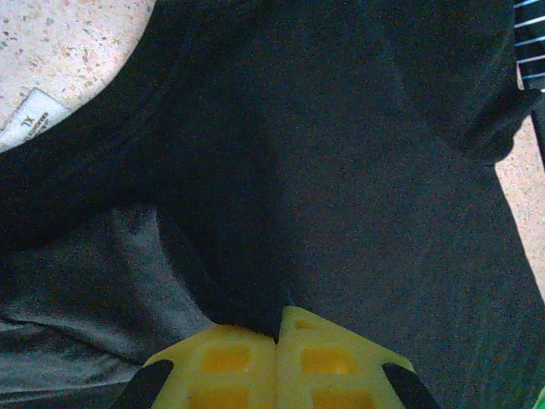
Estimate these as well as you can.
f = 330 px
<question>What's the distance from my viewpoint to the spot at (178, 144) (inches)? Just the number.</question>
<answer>7.5</answer>
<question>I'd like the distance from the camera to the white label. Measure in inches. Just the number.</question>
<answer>6.1</answer>
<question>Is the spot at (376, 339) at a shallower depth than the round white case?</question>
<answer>not in frame</answer>
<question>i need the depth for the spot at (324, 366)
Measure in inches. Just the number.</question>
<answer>2.7</answer>
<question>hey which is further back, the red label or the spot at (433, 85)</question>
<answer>not found</answer>
